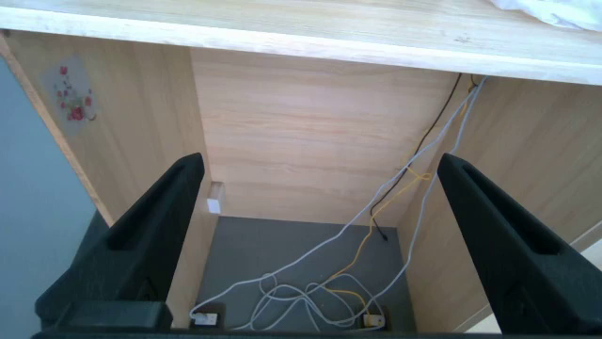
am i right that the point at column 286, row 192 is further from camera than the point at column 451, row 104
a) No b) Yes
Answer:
b
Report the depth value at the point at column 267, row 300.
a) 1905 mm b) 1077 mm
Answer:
b
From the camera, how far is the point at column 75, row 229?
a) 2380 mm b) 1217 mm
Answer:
b
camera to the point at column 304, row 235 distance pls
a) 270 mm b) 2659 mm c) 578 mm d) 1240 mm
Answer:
d
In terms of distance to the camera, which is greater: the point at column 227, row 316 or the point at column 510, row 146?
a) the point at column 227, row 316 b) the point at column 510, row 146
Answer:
a
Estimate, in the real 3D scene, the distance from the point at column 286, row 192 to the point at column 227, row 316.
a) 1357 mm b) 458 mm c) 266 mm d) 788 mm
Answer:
b
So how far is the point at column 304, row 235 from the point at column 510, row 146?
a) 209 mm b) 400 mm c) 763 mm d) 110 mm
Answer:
c
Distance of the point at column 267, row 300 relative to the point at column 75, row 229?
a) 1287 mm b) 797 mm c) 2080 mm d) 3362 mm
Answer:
b
